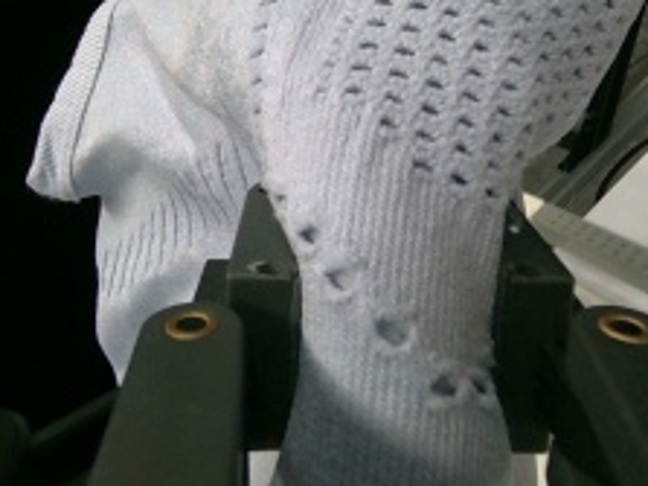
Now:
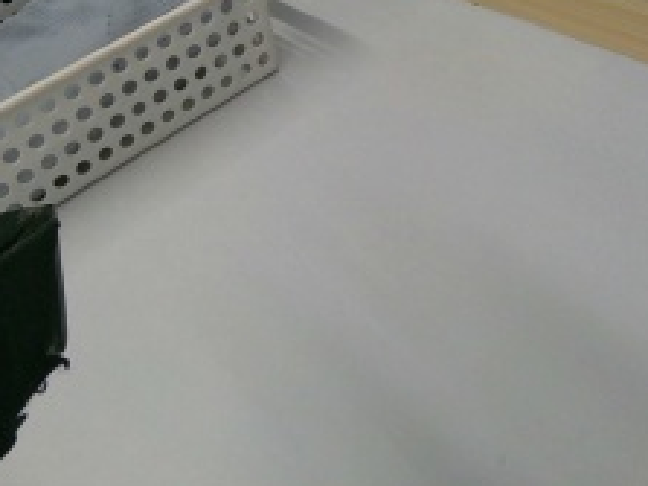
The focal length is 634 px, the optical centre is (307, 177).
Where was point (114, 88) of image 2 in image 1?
out of view
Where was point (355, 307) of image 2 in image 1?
out of view
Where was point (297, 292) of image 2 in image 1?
out of view
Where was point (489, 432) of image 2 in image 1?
out of view
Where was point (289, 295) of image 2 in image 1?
out of view
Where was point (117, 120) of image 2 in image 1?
out of view
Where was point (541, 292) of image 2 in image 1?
out of view
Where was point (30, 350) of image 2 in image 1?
on the gripper
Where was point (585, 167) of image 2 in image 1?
out of view
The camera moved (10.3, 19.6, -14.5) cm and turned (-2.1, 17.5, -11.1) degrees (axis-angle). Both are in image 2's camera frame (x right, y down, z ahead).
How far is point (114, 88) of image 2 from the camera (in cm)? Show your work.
Match in image 1: out of view, so can't triangulate
Estimated depth ≈ 34.2 cm
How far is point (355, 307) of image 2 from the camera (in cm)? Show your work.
Match in image 1: out of view, so can't triangulate
Estimated depth ≈ 27.1 cm
